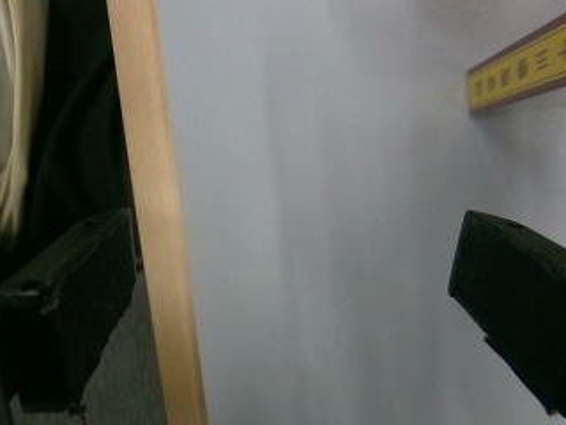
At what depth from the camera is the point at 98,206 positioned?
0.900ft

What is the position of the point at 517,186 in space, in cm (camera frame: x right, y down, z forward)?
(11.9, -1.3, 20.4)

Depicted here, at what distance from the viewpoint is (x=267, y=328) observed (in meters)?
0.22

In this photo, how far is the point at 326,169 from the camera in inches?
8.15

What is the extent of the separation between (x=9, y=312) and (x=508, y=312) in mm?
93

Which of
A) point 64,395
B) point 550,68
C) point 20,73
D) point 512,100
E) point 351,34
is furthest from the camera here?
point 20,73

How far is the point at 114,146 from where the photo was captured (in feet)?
0.86

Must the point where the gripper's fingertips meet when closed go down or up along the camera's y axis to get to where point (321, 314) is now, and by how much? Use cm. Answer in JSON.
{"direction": "down", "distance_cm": 5.0}

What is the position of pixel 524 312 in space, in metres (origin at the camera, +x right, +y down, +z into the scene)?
(0.047, 0.019, 0.078)

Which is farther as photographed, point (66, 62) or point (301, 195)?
point (66, 62)

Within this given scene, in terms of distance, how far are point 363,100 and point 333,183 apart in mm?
46

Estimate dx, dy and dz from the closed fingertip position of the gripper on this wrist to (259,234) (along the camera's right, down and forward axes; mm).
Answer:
(-14, 6, 99)

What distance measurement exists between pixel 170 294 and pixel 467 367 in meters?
0.17

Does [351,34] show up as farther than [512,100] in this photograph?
Yes

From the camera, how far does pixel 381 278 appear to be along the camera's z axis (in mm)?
211

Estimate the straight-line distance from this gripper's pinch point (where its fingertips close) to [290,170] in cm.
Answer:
9.9

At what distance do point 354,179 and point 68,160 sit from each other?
0.660 feet

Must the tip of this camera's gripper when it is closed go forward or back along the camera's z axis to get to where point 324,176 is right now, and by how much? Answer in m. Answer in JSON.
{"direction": "forward", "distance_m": 0.095}

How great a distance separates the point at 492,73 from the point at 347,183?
0.08 meters

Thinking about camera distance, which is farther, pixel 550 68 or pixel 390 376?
pixel 390 376

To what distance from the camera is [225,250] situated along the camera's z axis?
0.21 m

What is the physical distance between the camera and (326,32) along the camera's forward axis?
0.20m

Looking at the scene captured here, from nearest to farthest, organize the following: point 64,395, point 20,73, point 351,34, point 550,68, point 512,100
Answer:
point 64,395
point 550,68
point 512,100
point 351,34
point 20,73

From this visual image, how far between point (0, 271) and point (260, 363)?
228mm

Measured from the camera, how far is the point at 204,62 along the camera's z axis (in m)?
0.20

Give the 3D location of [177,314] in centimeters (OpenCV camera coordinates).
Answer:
(-6.5, 6.2, 23.2)

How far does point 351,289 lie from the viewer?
0.21 m
